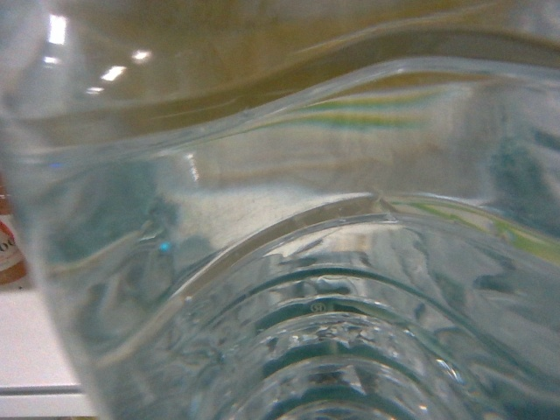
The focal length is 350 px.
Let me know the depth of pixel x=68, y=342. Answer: Approximately 20.8 centimetres.
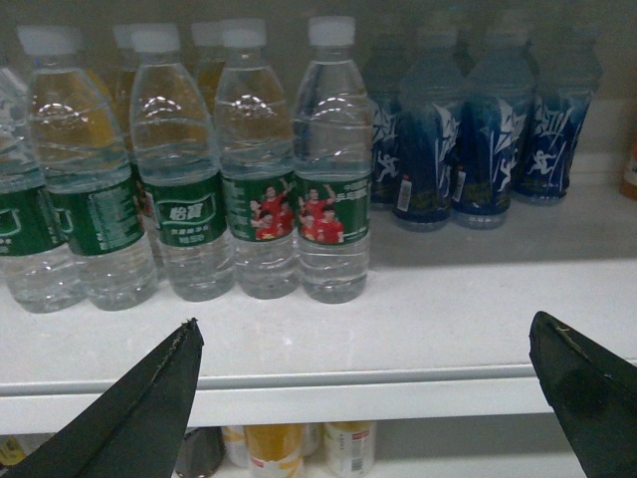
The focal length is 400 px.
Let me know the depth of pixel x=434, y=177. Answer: Approximately 44.4 centimetres.
